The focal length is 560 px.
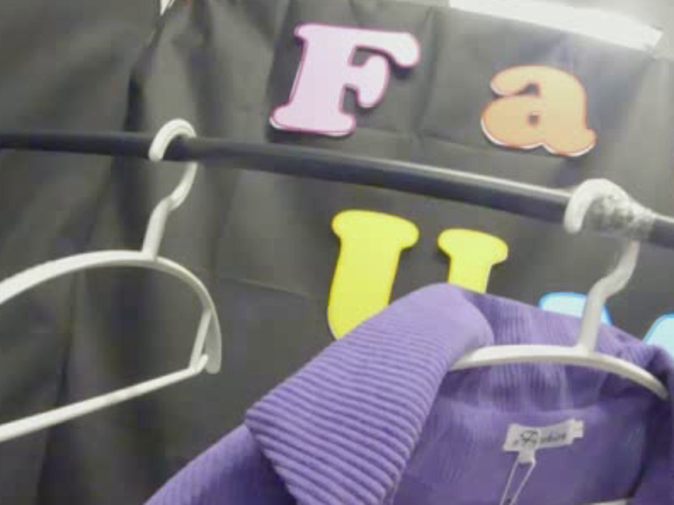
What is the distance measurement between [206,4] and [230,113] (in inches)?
18.36

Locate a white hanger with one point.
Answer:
[562, 354]

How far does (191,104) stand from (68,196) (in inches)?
15.41

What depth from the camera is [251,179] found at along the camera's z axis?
1.168 m

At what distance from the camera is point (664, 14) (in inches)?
105.06

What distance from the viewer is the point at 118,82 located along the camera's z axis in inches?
48.13

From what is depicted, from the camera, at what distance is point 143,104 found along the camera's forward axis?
121.5cm

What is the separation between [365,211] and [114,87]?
71.1 centimetres

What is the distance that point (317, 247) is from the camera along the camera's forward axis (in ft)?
3.664

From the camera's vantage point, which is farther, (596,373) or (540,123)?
(540,123)

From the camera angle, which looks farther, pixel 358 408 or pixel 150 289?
pixel 150 289

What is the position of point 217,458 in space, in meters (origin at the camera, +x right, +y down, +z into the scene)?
(-0.041, 0.081, 0.173)

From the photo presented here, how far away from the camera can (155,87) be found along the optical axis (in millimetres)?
1235

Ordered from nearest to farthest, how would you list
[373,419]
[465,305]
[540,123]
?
1. [373,419]
2. [465,305]
3. [540,123]

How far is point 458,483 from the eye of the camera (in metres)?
0.228

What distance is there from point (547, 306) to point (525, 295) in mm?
53

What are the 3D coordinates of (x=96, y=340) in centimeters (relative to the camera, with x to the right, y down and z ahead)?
(-49.5, 20.0, 102.5)

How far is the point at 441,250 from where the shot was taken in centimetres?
109.4
